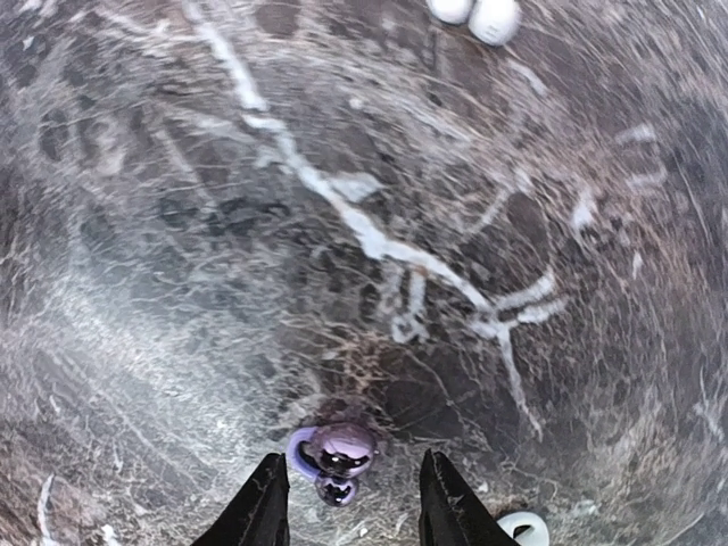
Judge whether point (425, 386) lies more than 200 millimeters away from the camera.
No.

What is the distance between point (57, 21) and point (425, 386), measured point to point? Give it in millimeters.
184 millimeters.

Depth of point (491, 224) from the viewer? Give it in millimeters.
109 millimeters.

Checking: how far is point (584, 282) from my camera right now? Give it in millimeters.
113 millimeters.

What is the depth value of point (646, 347)? Give it in millimeters.
117 millimeters.

Range to point (588, 182)? Give it in millimeters.
110 millimeters.

